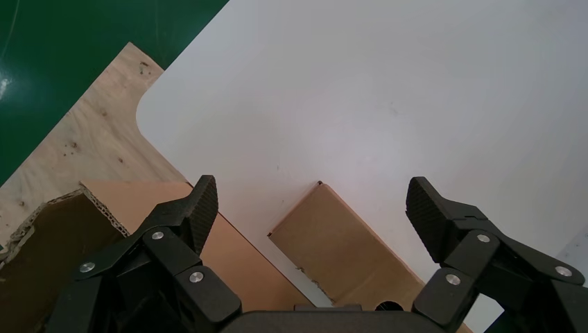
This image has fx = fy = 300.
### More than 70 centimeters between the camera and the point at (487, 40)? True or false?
False

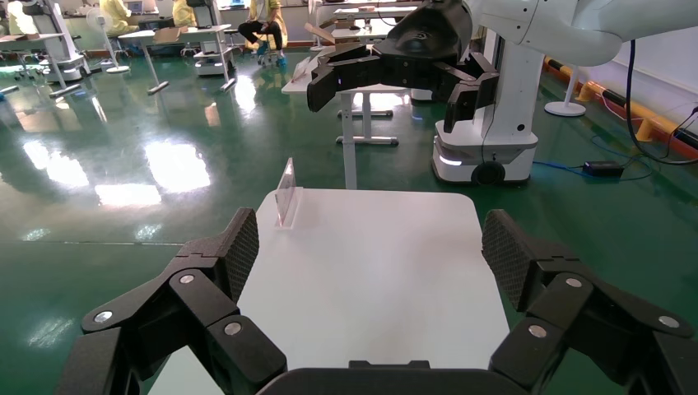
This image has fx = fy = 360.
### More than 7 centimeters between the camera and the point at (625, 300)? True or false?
True

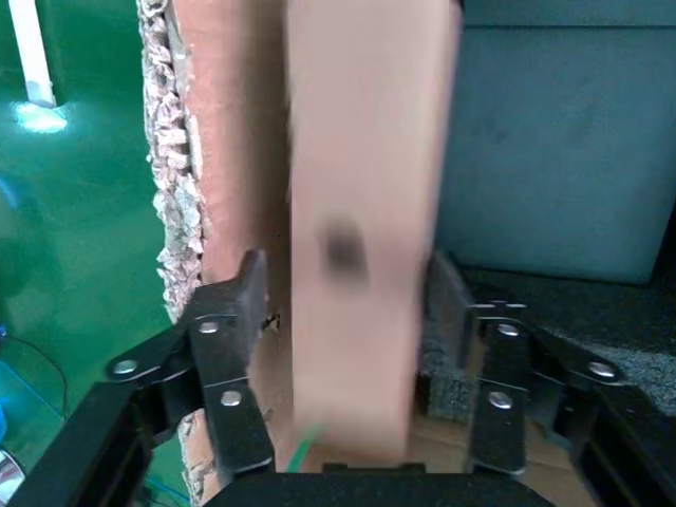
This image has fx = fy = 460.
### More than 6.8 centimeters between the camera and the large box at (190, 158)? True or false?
True

